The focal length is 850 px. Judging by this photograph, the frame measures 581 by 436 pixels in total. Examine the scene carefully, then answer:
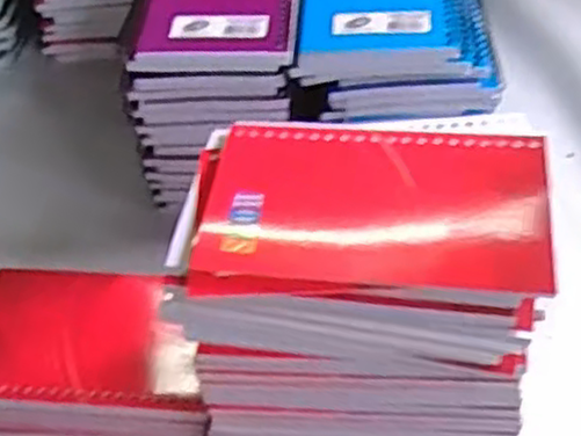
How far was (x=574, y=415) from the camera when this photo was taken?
0.42 meters

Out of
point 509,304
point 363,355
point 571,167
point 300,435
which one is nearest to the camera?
point 509,304

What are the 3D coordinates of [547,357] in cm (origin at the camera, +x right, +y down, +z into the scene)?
(13.5, 7.3, 44.1)

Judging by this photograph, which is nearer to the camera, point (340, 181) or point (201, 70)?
point (340, 181)

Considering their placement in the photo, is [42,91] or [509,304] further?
[42,91]

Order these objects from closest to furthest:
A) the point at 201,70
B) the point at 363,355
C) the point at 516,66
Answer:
the point at 363,355 < the point at 201,70 < the point at 516,66

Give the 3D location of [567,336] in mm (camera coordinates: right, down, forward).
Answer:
(147, 63, 449)

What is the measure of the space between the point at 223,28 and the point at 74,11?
21.3 cm

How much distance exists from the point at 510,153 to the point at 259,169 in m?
0.10

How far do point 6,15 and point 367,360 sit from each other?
433mm

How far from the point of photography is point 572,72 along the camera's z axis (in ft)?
1.92

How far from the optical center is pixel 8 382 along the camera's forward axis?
16.25 inches

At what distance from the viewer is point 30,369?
0.41 meters

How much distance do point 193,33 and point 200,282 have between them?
0.619 ft

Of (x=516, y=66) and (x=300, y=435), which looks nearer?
(x=300, y=435)

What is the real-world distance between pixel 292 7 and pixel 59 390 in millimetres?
234

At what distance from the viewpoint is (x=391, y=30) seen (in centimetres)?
44.5

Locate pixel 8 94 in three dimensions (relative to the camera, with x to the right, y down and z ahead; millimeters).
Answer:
(-207, -91, 628)

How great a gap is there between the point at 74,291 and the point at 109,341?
3.3 cm

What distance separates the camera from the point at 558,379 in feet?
1.42

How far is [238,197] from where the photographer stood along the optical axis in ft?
1.08

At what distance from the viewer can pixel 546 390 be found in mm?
428

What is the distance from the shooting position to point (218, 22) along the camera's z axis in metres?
0.46
